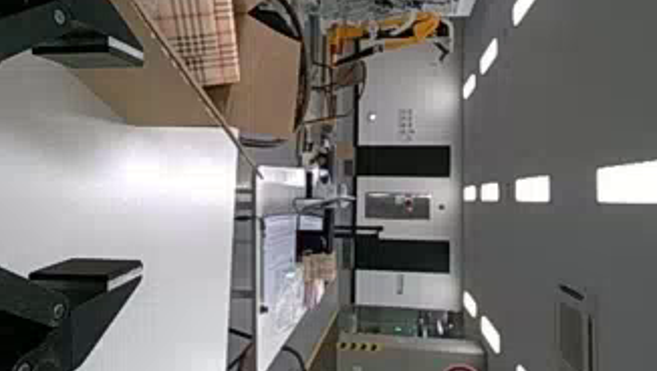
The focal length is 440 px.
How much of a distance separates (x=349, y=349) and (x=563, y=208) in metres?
4.980

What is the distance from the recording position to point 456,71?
9.954 m

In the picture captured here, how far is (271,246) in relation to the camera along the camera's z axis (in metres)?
1.292

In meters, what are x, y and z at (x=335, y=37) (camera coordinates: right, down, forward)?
(0.101, -2.132, 6.162)

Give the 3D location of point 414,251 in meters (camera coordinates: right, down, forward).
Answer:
(1.985, 1.512, 10.202)

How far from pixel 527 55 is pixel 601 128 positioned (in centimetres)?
231.7

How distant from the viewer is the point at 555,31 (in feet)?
14.743

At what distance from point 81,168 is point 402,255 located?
33.353 ft

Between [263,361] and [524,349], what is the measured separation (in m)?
5.192

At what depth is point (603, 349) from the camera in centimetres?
345.9

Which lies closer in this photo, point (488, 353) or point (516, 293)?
point (516, 293)

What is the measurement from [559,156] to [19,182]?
4852mm

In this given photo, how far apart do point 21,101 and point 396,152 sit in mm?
10089

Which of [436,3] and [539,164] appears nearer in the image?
[436,3]

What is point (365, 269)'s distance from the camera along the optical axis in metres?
10.332

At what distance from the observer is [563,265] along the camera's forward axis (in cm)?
429.2

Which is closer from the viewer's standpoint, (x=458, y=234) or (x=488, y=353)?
(x=488, y=353)

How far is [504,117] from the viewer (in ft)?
21.605

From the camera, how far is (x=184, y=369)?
57.3cm

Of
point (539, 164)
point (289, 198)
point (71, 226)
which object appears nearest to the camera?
point (71, 226)

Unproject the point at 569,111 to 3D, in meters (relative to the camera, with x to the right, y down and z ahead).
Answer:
(2.324, -0.712, 4.152)

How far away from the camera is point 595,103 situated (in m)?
3.614

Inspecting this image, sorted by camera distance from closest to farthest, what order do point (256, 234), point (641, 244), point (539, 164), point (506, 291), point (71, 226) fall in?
1. point (71, 226)
2. point (256, 234)
3. point (641, 244)
4. point (539, 164)
5. point (506, 291)
